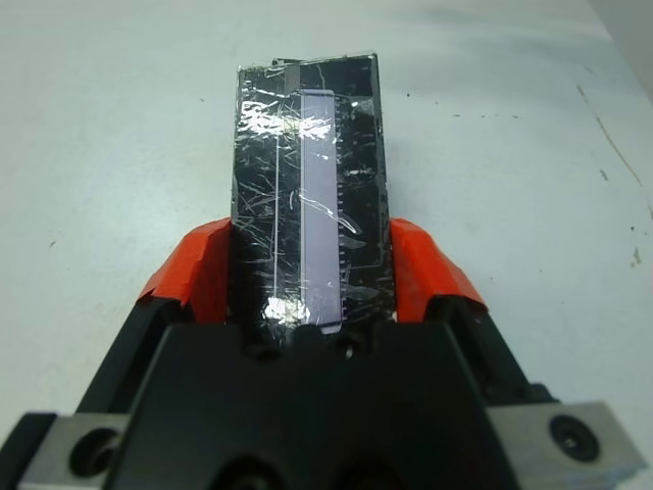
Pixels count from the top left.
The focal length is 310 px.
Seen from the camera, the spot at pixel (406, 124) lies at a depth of 16.9 cm.
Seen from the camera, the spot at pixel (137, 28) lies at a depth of 17.9 cm.
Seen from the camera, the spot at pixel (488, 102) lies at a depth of 18.3 cm.
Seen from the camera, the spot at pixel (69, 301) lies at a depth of 11.3 cm.
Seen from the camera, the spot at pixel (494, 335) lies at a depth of 6.9 cm.
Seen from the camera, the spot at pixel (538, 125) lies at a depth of 17.9 cm.
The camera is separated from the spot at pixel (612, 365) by 12.3 cm.
